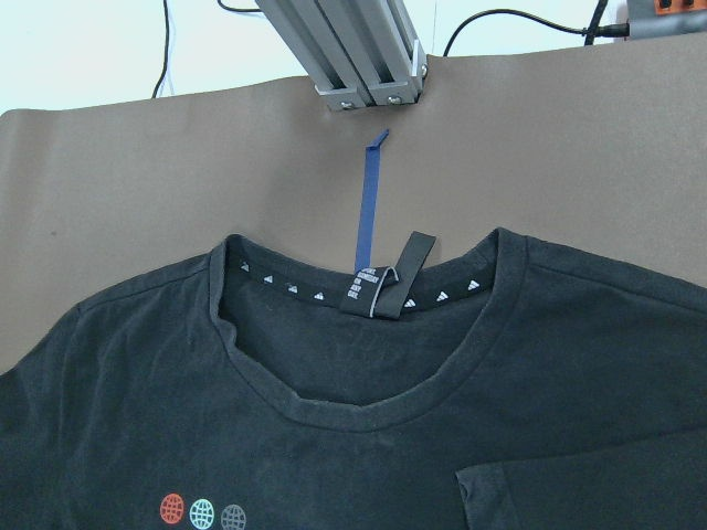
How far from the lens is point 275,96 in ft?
1.239

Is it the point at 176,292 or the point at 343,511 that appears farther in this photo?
the point at 176,292

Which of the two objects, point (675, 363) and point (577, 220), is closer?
point (675, 363)

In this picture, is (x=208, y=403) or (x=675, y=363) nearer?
(x=675, y=363)

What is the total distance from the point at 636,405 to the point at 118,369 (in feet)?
1.069

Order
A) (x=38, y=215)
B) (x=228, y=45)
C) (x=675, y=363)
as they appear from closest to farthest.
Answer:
1. (x=675, y=363)
2. (x=38, y=215)
3. (x=228, y=45)

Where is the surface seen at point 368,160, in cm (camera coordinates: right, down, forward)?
(0.9, -6.8, 34.0)

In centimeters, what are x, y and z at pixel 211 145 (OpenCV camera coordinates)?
(-10.9, -9.0, 39.0)

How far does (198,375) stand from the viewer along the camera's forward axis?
1.118 feet

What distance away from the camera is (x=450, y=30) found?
41.4 cm

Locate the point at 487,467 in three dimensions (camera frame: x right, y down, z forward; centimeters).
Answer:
(7.0, 10.7, 26.8)

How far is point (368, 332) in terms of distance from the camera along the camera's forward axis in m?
0.309

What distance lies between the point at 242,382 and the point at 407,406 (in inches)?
4.26

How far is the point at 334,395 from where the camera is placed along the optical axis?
307 millimetres

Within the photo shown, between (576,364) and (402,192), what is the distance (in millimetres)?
143

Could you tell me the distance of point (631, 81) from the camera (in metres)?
0.293

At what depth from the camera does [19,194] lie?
45.3 cm

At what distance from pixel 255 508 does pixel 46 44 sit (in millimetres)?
656

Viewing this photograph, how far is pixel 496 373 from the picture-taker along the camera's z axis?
279 millimetres

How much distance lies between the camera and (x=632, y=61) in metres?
0.295

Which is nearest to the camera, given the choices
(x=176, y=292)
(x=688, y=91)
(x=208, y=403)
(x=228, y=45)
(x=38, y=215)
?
(x=688, y=91)

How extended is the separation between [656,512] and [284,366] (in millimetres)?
211

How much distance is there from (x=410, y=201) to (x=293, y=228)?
82 mm
